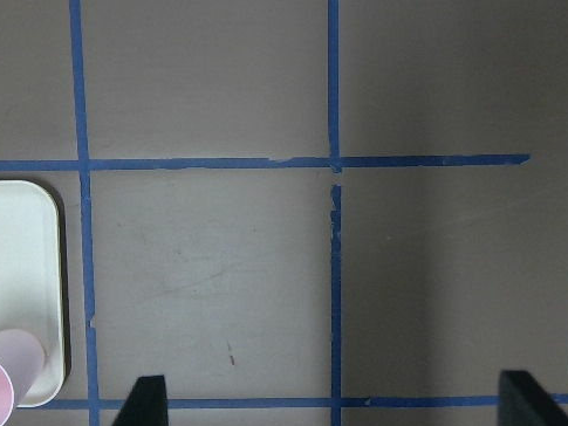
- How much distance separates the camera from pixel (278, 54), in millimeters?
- Its depth is about 501 millimeters.
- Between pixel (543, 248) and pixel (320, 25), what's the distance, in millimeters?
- Close to 303 millimeters.
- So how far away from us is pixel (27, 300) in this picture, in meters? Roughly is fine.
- About 0.54 meters from the camera.
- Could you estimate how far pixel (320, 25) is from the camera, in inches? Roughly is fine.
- Around 20 inches.
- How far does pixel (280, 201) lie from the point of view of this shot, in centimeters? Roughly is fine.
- Roughly 52 centimeters from the viewpoint.
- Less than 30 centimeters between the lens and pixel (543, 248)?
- no
